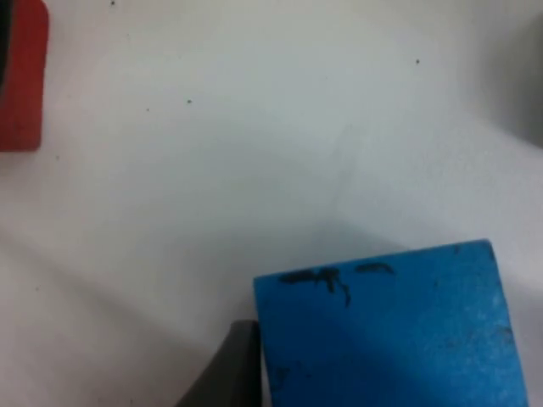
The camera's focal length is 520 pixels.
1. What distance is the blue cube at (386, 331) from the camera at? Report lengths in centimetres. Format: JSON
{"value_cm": 10.2}
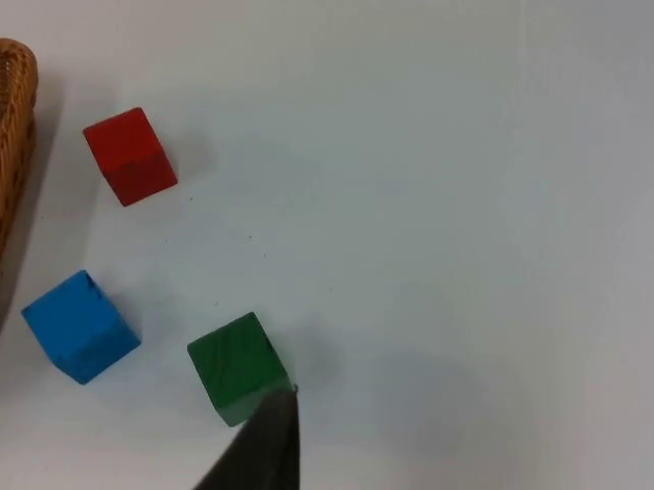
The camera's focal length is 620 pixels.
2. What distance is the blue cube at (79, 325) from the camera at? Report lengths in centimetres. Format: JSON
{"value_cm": 40.5}
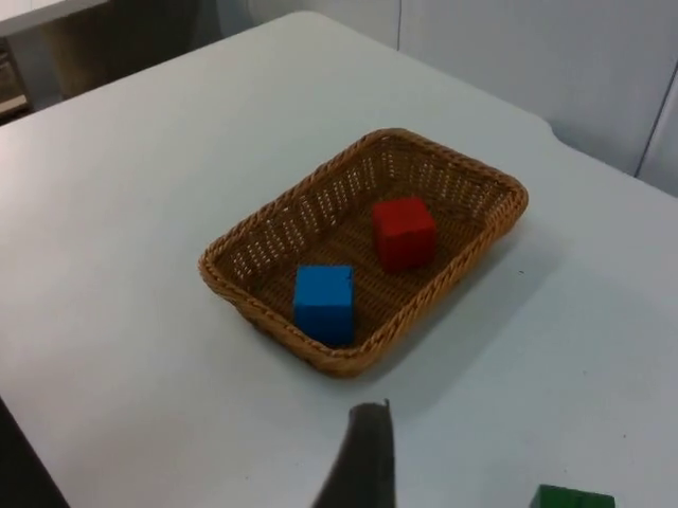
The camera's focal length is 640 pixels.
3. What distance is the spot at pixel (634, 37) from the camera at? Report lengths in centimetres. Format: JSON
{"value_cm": 69.7}
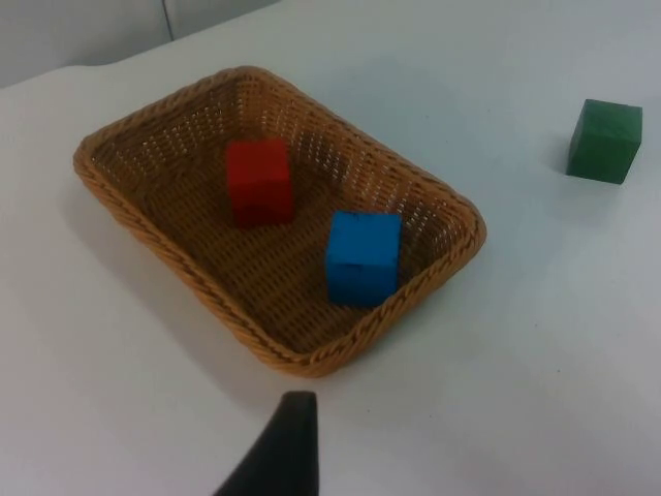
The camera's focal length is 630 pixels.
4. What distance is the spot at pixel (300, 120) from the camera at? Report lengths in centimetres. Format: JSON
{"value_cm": 55.0}
